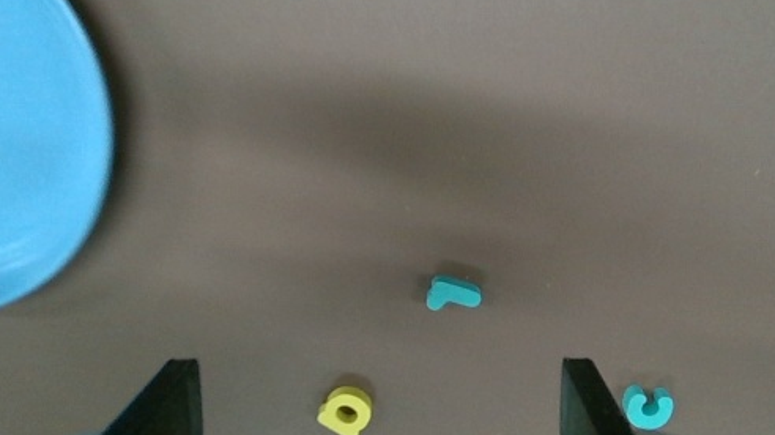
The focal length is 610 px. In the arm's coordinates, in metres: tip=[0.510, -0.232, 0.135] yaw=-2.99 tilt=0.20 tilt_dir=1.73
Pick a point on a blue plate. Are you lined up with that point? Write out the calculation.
Blue plate: pixel (11, 111)
Where the gripper would land: (398, 188)
Offset right in the image ~ -0.181 m
Offset up in the image ~ 0.042 m
Image right, in the arm's axes = (cos(yaw), sin(yaw)) = (cos(-2.99), sin(-2.99)) = (-0.989, -0.151)
Image up, in the arm's axes = (-sin(yaw), cos(yaw)) = (0.151, -0.989)
Move = offset right * image right + offset up * image up = -0.181 * (-0.989, -0.151) + 0.042 * (0.151, -0.989) = (0.185, -0.014) m
New position = tip + move = (0.510, -0.232) + (0.185, -0.014) = (0.695, -0.246) m
Distance to move = sqrt(0.185**2 + (-0.014)**2) = 0.186 m
Lined up (within 0.02 m)? 0.186 >= 0.02, so no
